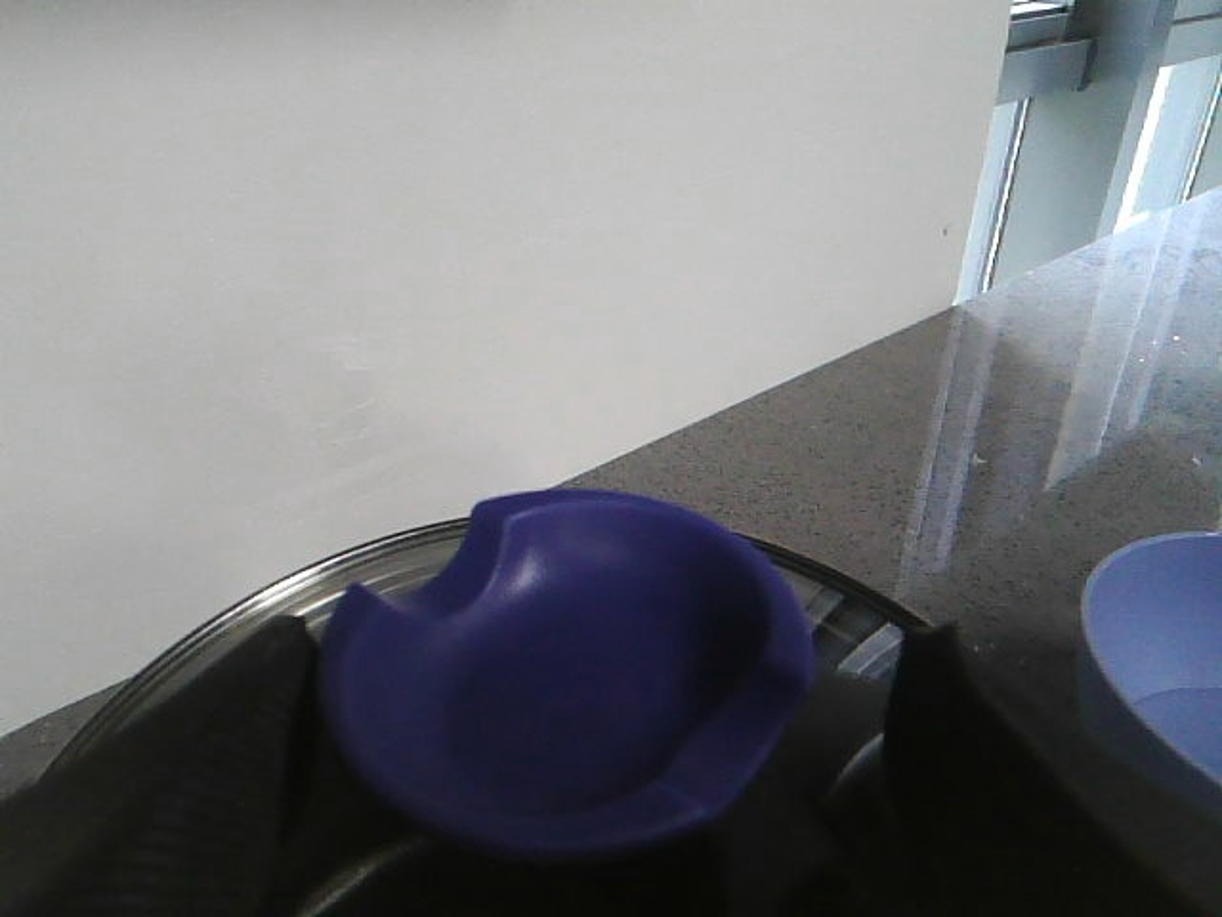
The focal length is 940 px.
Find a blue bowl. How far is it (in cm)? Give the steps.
Location: (579, 692)
Opposite edges: (321, 674), (812, 674)
Span in pixels = 812 - 321 = 491 px
Real span: about 6.0 cm
Depth = focal length * real span / span in pixels = 940 * 6.0 / 491 = 11.5 cm
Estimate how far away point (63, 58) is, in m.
0.280
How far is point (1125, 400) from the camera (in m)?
0.607
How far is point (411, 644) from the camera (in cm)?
12.3
